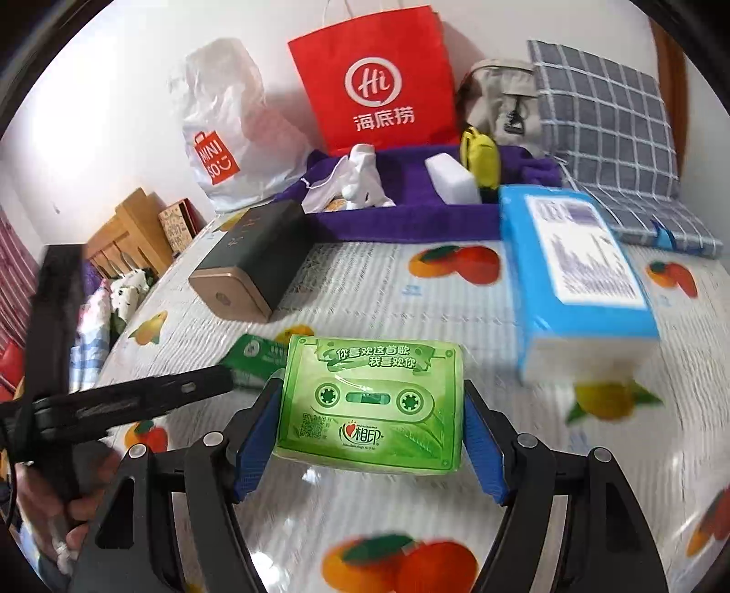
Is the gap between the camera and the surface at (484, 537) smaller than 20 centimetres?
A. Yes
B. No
A.
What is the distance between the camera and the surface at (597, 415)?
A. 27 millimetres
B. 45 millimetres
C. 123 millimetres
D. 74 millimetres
C.
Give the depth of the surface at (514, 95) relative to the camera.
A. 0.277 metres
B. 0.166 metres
A.
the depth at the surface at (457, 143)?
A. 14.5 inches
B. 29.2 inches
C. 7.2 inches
A.
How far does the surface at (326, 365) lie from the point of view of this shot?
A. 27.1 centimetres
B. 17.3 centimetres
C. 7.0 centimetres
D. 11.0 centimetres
D.
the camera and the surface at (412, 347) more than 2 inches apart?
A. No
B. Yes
B.
